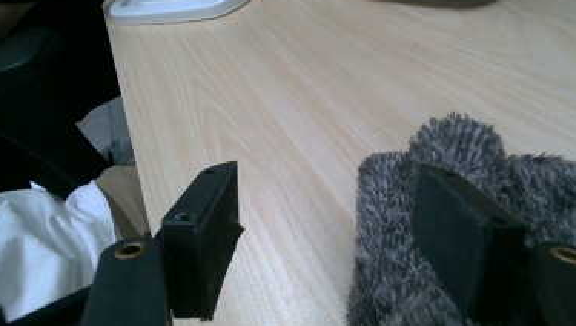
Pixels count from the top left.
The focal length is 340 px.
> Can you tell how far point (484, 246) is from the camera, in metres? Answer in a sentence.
The distance between the lens and point (484, 246) is 0.064 metres.
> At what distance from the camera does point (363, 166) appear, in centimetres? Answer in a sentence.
Point (363, 166) is at a depth of 15.1 centimetres.
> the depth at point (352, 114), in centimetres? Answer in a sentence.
From the viewpoint of this photo, point (352, 114) is 19.8 centimetres away.
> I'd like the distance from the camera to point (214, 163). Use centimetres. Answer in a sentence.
The distance from the camera to point (214, 163) is 22.0 centimetres.
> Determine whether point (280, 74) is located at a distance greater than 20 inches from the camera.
no
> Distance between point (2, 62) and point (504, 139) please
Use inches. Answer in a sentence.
Between point (2, 62) and point (504, 139), the distance is 18.9 inches.
